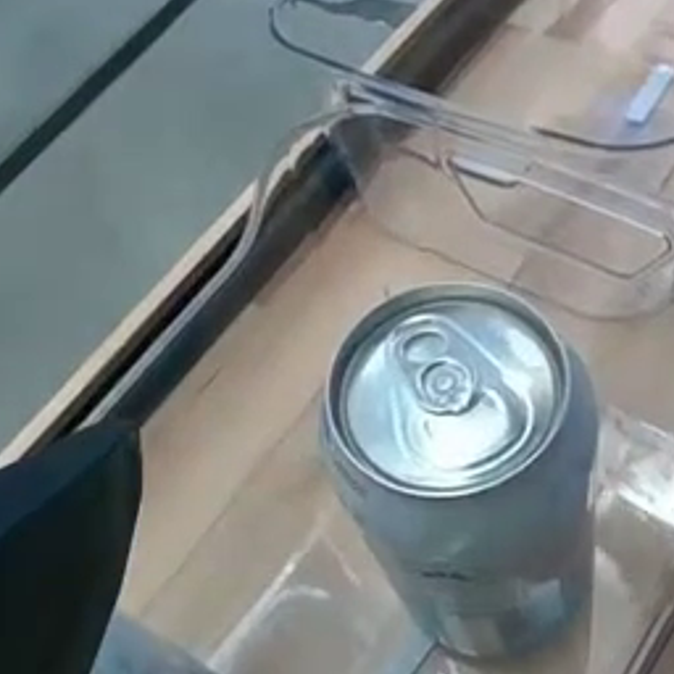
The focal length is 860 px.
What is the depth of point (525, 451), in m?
0.18
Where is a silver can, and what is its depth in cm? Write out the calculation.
Location: (456, 456)
Edge pixels: (333, 472), (591, 472)
Span in the image = 591 - 333 = 258 px
True span: about 6.0 cm
Distance = focal length * true span / span in the image = 860 * 6.0 / 258 = 20.0 cm
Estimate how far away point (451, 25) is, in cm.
43.3
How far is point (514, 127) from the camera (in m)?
0.40
